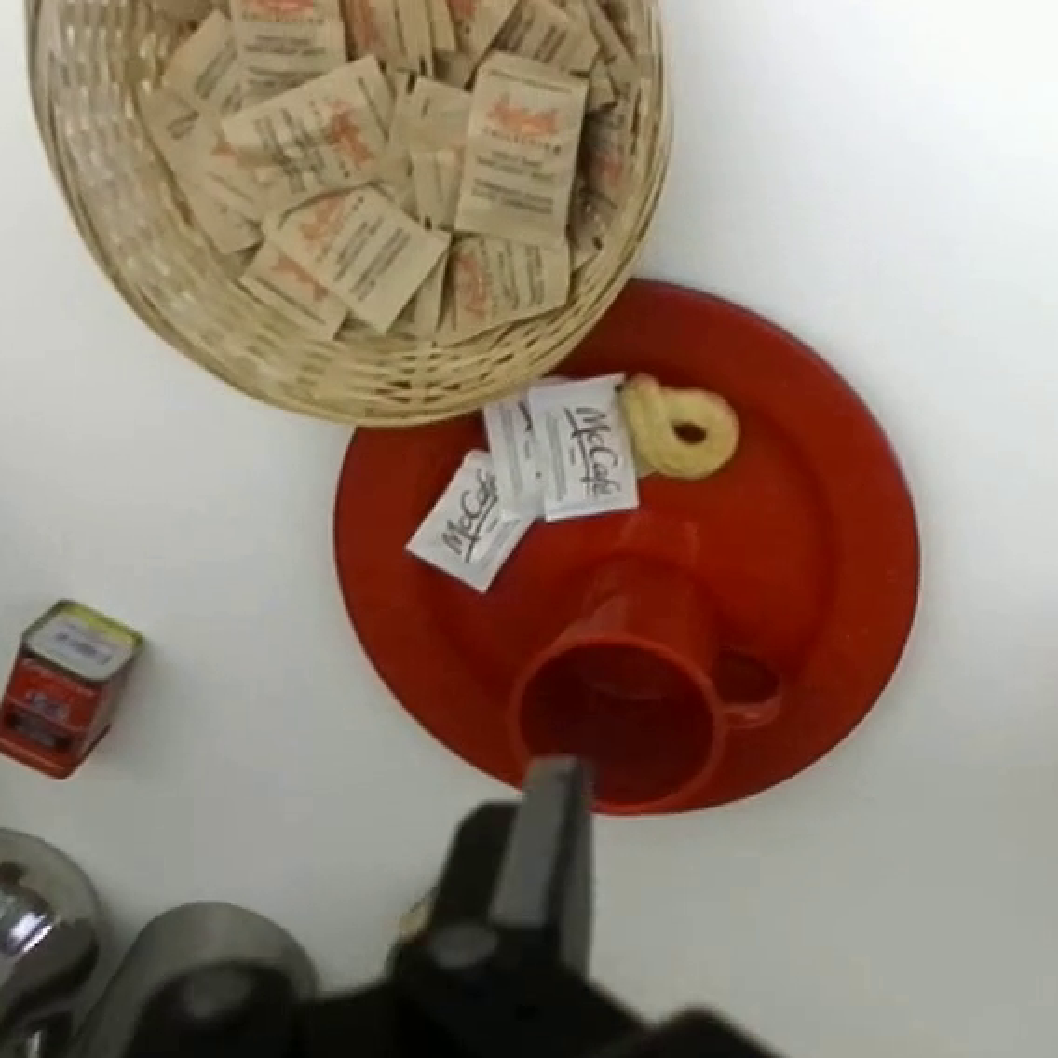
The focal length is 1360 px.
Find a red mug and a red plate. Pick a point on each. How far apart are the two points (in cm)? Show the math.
Red mug: at (637, 693), depth: about 61.3 cm
Red plate: at (786, 529), depth: about 61.1 cm
Gap in the image plane: about 9.9 cm
Depth gap = 61.3 - 61.1 = 0.2 cm
Total distance = sqrt(gap in the image plane^2 + depth gap^2) = sqrt(9.9^2 + 0.2^2) = 9.9 cm
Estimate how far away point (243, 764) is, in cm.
71.4
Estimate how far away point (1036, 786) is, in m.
0.669
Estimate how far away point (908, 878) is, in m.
0.706
